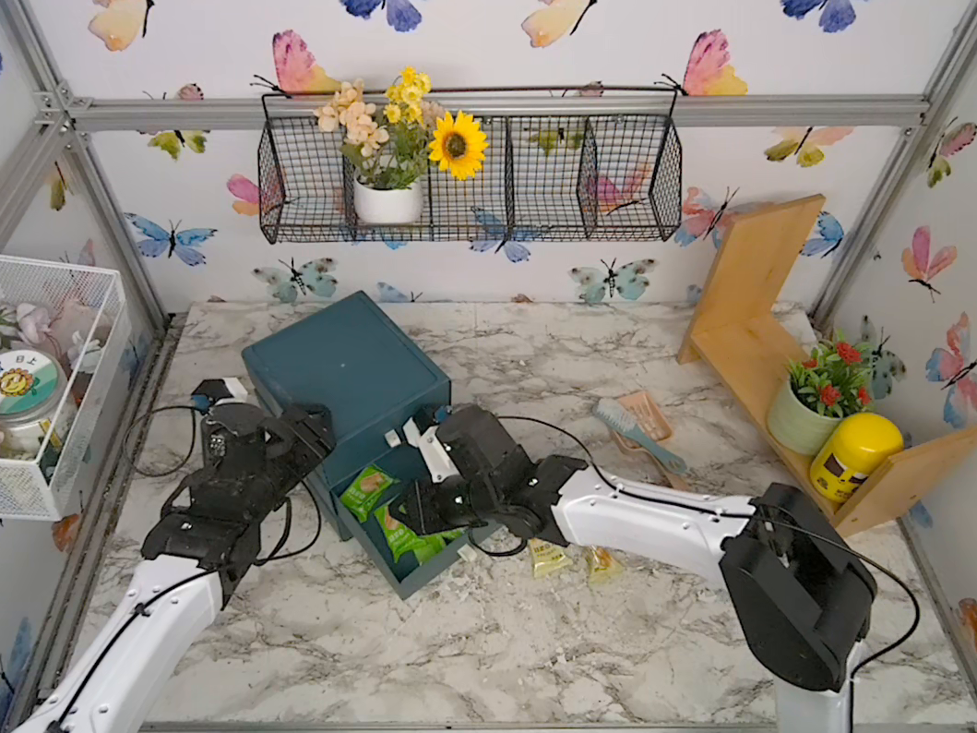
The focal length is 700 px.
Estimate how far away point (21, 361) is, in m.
0.680
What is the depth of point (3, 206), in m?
0.805
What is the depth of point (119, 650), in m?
0.483
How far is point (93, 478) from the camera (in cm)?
107.7
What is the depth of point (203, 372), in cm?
115.5
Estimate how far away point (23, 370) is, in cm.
67.6
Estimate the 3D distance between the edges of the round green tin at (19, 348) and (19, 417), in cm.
7.5
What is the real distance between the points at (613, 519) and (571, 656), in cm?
34.4
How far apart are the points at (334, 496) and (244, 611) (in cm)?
20.6
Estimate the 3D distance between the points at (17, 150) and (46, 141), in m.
0.036
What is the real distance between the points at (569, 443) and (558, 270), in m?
0.329
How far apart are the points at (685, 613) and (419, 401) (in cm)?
44.4
